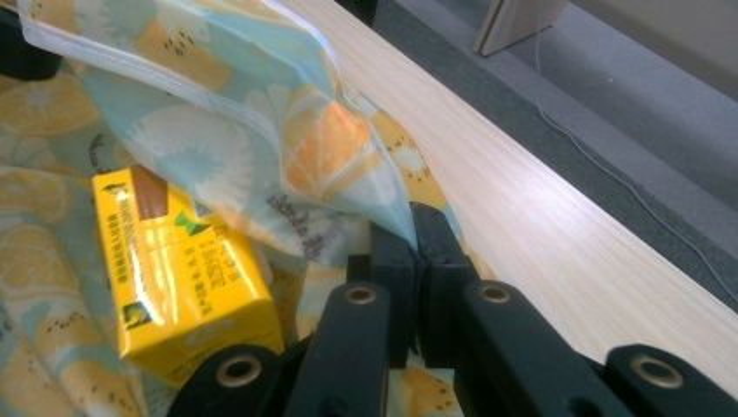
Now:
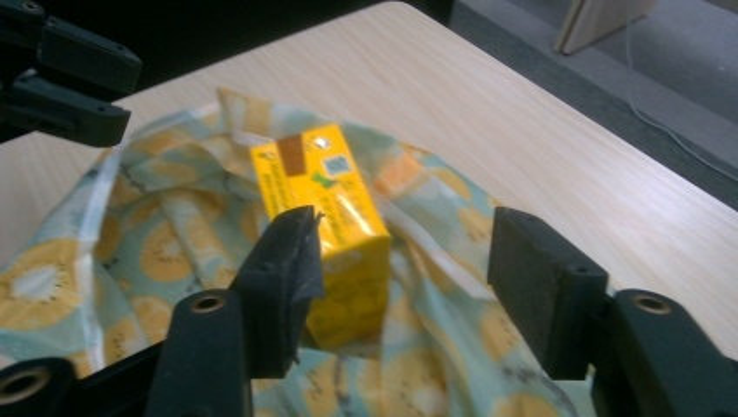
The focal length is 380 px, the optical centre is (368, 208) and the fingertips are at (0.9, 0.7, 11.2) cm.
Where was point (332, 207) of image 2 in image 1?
[198, 261]
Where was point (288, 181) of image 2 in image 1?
[141, 225]
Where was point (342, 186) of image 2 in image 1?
[212, 231]
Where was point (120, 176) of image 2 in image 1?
out of view
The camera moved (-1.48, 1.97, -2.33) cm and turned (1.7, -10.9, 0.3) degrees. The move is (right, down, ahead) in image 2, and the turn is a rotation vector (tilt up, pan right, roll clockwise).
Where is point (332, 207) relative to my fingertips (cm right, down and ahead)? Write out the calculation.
Match in image 1: (198, 261)
Lens distortion: small
With the camera's turn undone = (198, 261) rotated by (-1.7, 10.9, -0.3) degrees = (279, 270)
Parallax in y = 270 - 207 = 63 px
Pixels from centre = 270 - 208 = 62 px
Depth = (focal length × move down - pixels from centre × move ahead) / parallax = (380 × 1.97 - 62 × (-2.33)) / 63 = (748.6 - (-144.46)) / 63 = 893.06 / 63 = 14.2 cm
Right of the camera = (x - centre x) × depth / focal length = (332 - 368) × 14.2 / 380 = -1.3 cm
Down from the camera = (y - centre y) × depth / focal length = (207 - 208) × 14.2 / 380 = 0.0 cm
Offset = (right, down, depth) - fingertips = (-1.3, 0.0, 14.2) - (0.9, 0.7, 11.2) = (-2.2, -0.7, 3.0) cm
Between the fingers? no
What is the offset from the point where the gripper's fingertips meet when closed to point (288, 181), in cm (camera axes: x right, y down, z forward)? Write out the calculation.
Match in image 1: (141, 225)
Lens distortion: small
With the camera's turn undone = (141, 225) rotated by (-1.7, 10.9, -0.3) degrees = (230, 235)
Parallax in x = 230 - 288 = -58 px
Pixels from centre = 230 - 368 = -138 px
Depth = (focal length × move right - pixels from centre × move ahead) / parallax = (380 × (-1.48) - (-138) × (-2.33)) / (-58) = (-562.4 - 321.54) / (-58) = -883.94 / (-58) = 15.2 cm
Right of the camera = (x - centre x) × depth / focal length = (288 - 368) × 15.2 / 380 = -3.2 cm
Down from the camera = (y - centre y) × depth / focal length = (181 - 208) × 15.2 / 380 = -1.1 cm
Offset = (right, down, depth) - fingertips = (-3.2, -1.1, 15.2) - (0.9, 0.7, 11.2) = (-4.1, -1.8, 4.0) cm
Between the fingers? no
